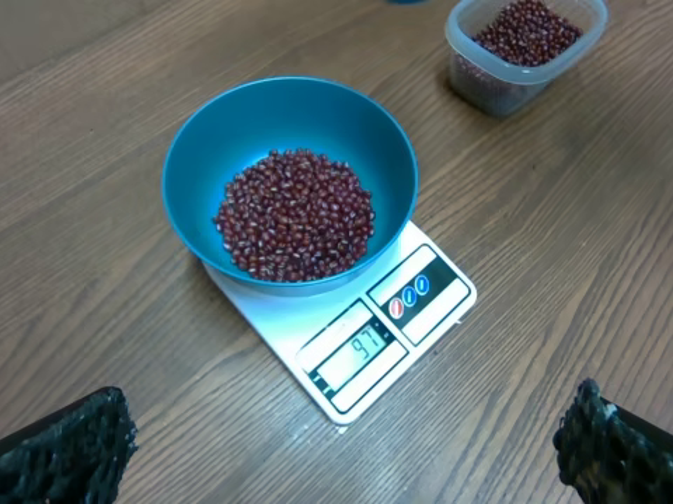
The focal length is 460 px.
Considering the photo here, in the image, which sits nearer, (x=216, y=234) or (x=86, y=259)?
(x=216, y=234)

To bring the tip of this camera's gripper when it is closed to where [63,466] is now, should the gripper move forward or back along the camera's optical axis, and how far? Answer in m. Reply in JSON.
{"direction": "back", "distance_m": 0.017}

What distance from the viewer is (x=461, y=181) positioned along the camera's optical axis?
1.397ft

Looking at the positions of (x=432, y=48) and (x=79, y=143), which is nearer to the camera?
(x=79, y=143)

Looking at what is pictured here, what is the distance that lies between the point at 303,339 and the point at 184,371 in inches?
3.65

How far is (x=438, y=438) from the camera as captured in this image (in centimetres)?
32.3

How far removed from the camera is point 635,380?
34.4 centimetres

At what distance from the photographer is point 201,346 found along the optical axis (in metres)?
0.351

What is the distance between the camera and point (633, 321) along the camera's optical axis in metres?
0.366

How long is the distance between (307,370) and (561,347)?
0.202m

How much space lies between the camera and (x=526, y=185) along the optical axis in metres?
0.426

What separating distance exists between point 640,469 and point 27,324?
405 millimetres

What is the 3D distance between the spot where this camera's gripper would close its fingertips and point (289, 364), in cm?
23.9

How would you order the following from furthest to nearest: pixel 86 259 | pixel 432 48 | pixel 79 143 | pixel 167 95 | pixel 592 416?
pixel 432 48
pixel 167 95
pixel 79 143
pixel 86 259
pixel 592 416

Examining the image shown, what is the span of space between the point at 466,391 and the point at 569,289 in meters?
0.131

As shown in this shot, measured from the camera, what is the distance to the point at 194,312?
36.3cm

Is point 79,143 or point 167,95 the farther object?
point 167,95

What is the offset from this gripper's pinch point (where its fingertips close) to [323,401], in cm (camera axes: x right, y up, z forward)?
(-1.2, -7.0, 22.3)

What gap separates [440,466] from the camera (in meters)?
0.315

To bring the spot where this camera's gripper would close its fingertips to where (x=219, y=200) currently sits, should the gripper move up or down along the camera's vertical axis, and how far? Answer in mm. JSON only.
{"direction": "up", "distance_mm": 74}

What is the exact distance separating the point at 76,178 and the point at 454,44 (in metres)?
0.366

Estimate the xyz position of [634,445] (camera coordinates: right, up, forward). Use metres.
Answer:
(0.050, -0.032, 0.073)

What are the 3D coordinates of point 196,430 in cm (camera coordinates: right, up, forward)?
(-9.8, -12.6, 32.4)

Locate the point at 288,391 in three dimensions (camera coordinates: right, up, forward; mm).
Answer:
(-35, -103, 337)

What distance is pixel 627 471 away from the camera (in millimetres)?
75

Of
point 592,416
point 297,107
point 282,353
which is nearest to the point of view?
point 592,416

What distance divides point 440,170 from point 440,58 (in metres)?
0.155
